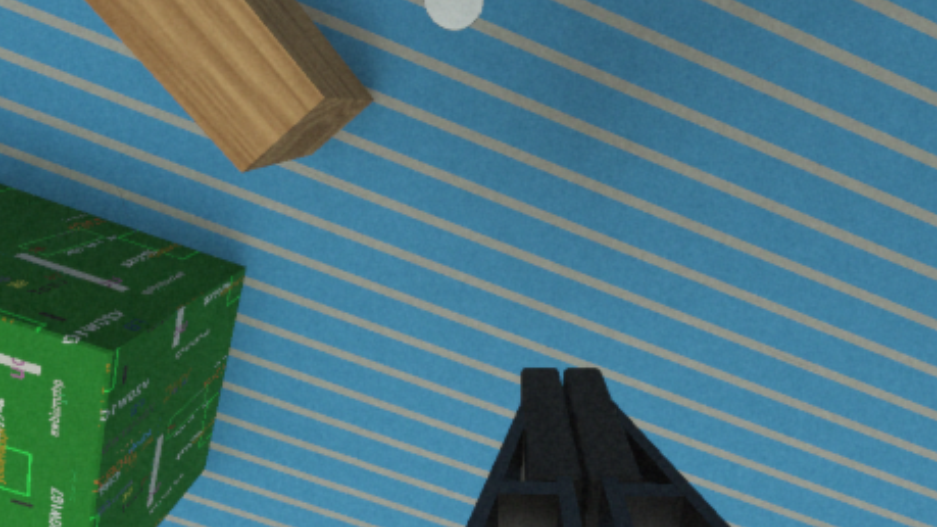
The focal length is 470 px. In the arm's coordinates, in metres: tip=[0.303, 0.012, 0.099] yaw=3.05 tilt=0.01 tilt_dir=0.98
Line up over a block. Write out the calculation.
Block: pixel (213, 25)
Where the gripper would land: (531, 249)
Gap right in the picture ~ -0.088 m
Gap up in the picture ~ 0.077 m
Picture right, in the arm's axes = (cos(yaw), sin(yaw)) = (cos(3.05), sin(3.05)) = (-0.996, 0.091)
Picture up, in the arm's axes = (-sin(yaw), cos(yaw)) = (-0.091, -0.996)
Move = gap right * picture right + gap up * picture up = -0.088 * (-0.996, 0.091) + 0.077 * (-0.091, -0.996) = (0.081, -0.085) m
Target = tip + move = (0.303, 0.012) + (0.081, -0.085) = (0.384, -0.073) m
Length of the move = sqrt(0.081**2 + (-0.085)**2) = 0.117 m
Lined up already (within 0.02 m)? 0.117 >= 0.02, so no
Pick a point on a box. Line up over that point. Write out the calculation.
Box: pixel (80, 391)
Where the gripper would land: (531, 249)
Gap right in the picture ~ -0.135 m
Gap up in the picture ~ -0.021 m
Picture right, in the arm's axes = (cos(yaw), sin(yaw)) = (cos(3.05), sin(3.05)) = (-0.996, 0.091)
Picture up, in the arm's axes = (-sin(yaw), cos(yaw)) = (-0.091, -0.996)
Move = gap right * picture right + gap up * picture up = -0.135 * (-0.996, 0.091) + (-0.021) * (-0.091, -0.996) = (0.136, 0.009) m
Target = tip + move = (0.303, 0.012) + (0.136, 0.009) = (0.439, 0.021) m
Length of the move = sqrt(0.136**2 + 0.009**2) = 0.136 m
Lined up already (within 0.02 m)? 0.136 >= 0.02, so no
